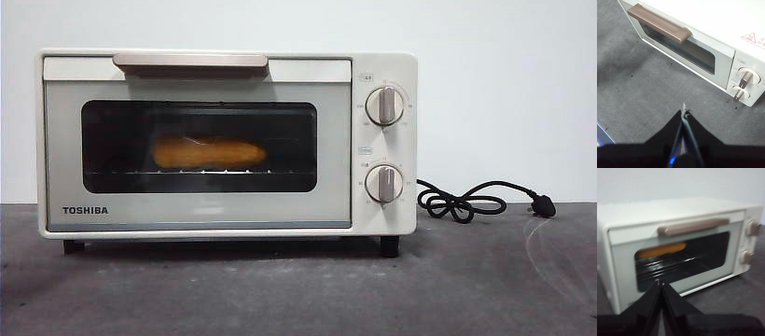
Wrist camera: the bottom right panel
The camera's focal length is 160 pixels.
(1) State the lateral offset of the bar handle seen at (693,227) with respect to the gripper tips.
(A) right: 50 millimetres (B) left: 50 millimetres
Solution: A
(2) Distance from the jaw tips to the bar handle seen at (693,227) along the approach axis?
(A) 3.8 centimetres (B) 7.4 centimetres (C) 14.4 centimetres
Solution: C
